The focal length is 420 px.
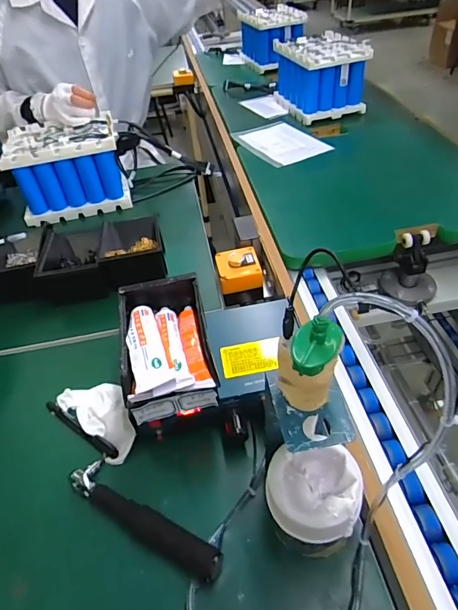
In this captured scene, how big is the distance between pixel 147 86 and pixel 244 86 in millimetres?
344

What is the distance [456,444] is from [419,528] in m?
0.632

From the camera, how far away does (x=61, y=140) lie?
883 millimetres

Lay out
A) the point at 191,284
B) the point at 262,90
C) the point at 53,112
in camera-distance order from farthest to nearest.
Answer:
the point at 262,90 > the point at 53,112 > the point at 191,284

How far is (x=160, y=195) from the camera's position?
1.012m

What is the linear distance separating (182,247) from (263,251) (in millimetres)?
297

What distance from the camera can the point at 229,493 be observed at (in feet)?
1.576

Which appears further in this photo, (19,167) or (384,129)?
(384,129)

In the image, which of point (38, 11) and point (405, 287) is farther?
point (38, 11)

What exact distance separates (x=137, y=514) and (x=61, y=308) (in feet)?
1.339

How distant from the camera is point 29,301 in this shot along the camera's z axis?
0.717 meters

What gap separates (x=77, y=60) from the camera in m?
0.962

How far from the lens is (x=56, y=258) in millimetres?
794

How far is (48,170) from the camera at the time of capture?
876mm

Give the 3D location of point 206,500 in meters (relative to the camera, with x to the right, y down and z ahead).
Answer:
(-0.025, 0.224, 0.480)

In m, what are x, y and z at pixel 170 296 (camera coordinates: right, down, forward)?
(-0.078, -0.011, 0.562)

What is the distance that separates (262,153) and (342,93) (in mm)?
273

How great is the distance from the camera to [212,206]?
1.873m

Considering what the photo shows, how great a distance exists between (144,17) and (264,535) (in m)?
1.131

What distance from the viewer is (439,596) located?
378mm

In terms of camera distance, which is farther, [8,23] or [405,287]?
[8,23]

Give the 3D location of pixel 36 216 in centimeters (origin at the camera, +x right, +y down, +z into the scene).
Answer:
(-42.4, -19.7, 92.9)

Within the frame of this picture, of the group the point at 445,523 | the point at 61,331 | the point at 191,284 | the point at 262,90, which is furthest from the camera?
the point at 262,90
